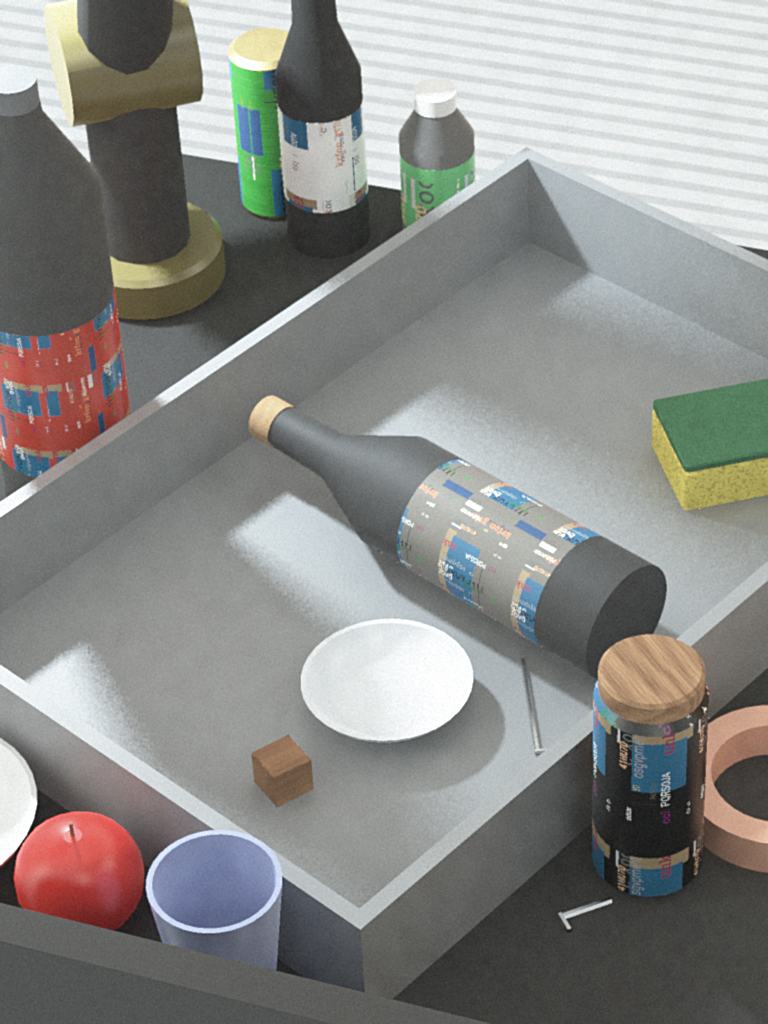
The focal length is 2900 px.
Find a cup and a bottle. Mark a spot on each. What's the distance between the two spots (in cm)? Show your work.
Cup: at (218, 896), depth ~ 155.6 cm
Bottle: at (477, 536), depth ~ 173.5 cm
Gap across the image ~ 24.0 cm
Depth gap = 173.5 - 155.6 = 17.9 cm
Straight-line distance = sqrt(gap across the image**2 + depth gap**2) = sqrt(24.0**2 + 17.9**2) = 29.9 cm
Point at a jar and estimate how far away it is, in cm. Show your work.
Position in the image: (649, 765)
Edges: (593, 765), (705, 765)
Span in pixels = 705 - 593 = 112 px
Physical span ~ 6.0 cm
Distance = focal length * physical span / span in pixels = 2900 * 6.0 / 112 = 155.4 cm
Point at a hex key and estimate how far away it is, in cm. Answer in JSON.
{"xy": [530, 708], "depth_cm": 171.6}
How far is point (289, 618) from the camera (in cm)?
178.8
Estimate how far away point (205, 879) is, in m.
1.55
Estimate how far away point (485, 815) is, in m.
1.56
